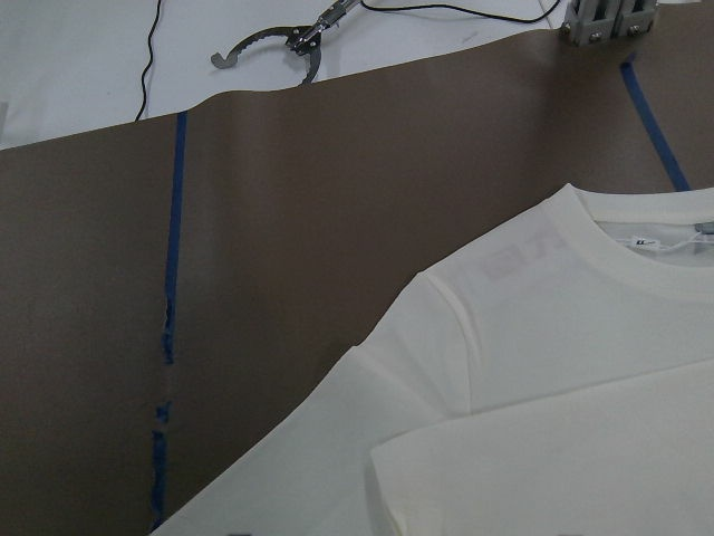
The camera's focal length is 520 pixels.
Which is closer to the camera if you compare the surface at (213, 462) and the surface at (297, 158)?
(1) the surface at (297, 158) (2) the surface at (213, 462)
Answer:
(2) the surface at (213, 462)
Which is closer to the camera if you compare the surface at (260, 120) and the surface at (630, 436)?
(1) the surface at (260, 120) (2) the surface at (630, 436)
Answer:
(2) the surface at (630, 436)
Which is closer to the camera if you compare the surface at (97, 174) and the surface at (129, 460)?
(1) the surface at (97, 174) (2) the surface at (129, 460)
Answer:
(2) the surface at (129, 460)
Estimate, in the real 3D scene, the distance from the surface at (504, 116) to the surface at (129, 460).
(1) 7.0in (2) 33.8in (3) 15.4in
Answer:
(3) 15.4in
